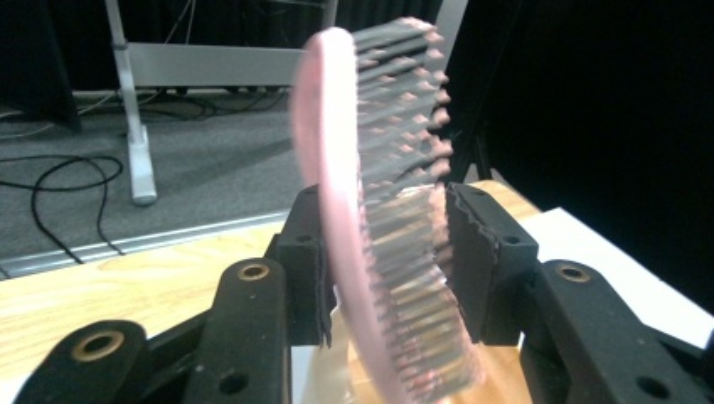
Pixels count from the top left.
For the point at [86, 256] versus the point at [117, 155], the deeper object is the point at [117, 155].
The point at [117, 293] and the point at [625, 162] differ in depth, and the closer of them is the point at [117, 293].
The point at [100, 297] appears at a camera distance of 10.4 inches.
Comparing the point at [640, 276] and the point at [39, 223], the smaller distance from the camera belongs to the point at [640, 276].
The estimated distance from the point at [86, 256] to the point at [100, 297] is 37.1 inches.
